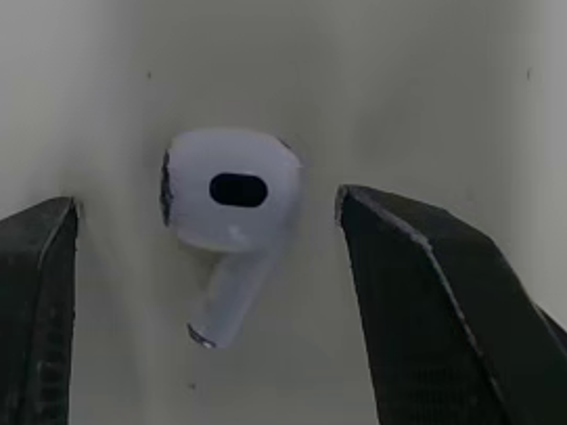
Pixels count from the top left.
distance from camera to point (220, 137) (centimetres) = 9.6
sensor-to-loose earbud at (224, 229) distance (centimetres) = 9.7
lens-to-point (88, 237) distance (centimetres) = 10.1
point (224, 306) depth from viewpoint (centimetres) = 10.4
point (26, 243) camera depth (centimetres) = 7.6
